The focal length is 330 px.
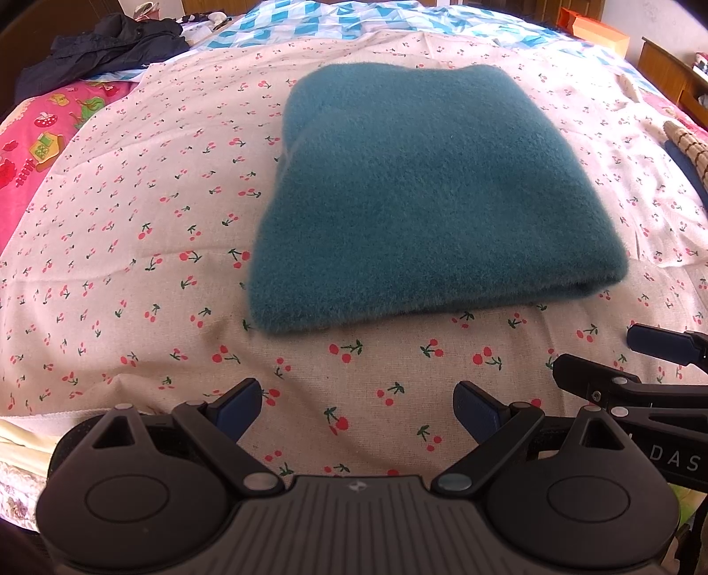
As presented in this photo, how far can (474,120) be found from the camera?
0.179 meters

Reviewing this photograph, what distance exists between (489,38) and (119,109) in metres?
0.756

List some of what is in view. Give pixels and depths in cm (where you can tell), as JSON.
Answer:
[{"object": "cherry-print cloth", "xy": [133, 274], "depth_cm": 19.3}, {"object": "pink cartoon-print sheet", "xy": [40, 146]}, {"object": "teal fleece garment", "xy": [421, 199], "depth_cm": 16.3}]

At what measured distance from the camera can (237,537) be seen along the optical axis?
44 millimetres

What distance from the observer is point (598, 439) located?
0.219 ft

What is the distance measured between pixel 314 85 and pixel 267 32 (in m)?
0.579

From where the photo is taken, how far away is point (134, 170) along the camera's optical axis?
0.278 metres

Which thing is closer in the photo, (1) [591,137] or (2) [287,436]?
(2) [287,436]

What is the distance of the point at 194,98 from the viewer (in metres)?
0.336

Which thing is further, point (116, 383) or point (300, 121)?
point (300, 121)

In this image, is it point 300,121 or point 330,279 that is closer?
point 330,279

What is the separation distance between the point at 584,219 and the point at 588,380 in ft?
0.303

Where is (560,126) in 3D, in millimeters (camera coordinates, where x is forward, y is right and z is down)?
(303, 250, -222)

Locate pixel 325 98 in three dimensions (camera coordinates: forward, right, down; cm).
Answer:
(21.8, -2.4, -16.2)

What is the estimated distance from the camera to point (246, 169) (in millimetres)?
254

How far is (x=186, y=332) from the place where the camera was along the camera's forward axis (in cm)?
17.2

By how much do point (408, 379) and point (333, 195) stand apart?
102mm

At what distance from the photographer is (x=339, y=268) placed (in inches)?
6.05
